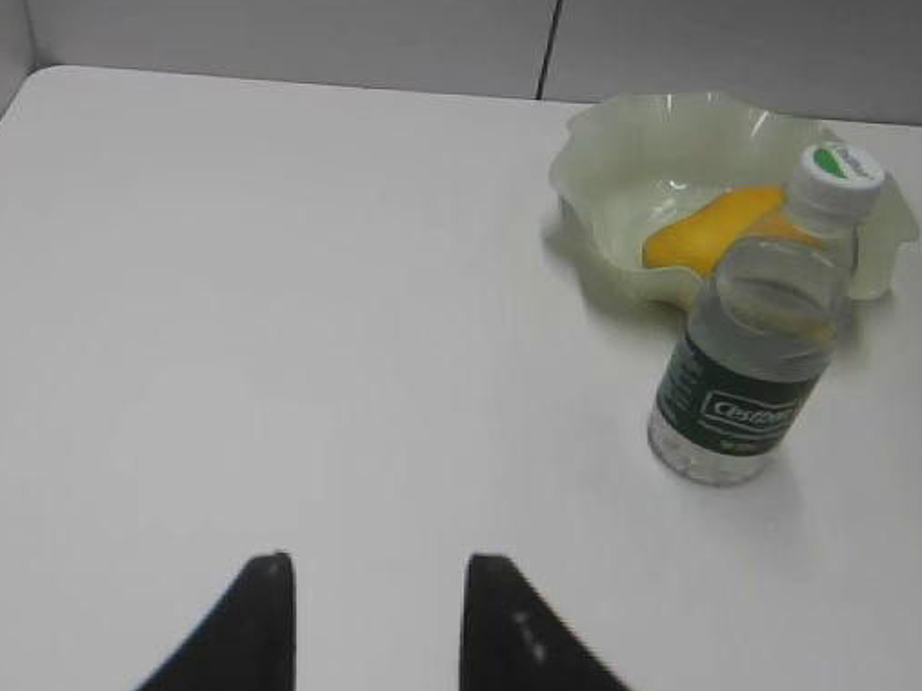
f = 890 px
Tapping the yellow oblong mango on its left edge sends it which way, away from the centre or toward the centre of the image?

Away from the centre

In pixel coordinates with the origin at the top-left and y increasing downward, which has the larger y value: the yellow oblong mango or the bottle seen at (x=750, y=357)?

The bottle

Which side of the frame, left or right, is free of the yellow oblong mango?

Left

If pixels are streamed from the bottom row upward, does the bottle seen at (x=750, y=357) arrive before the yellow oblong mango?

Yes

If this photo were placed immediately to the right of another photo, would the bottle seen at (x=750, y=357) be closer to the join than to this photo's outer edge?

No

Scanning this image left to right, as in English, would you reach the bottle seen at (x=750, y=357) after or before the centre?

After

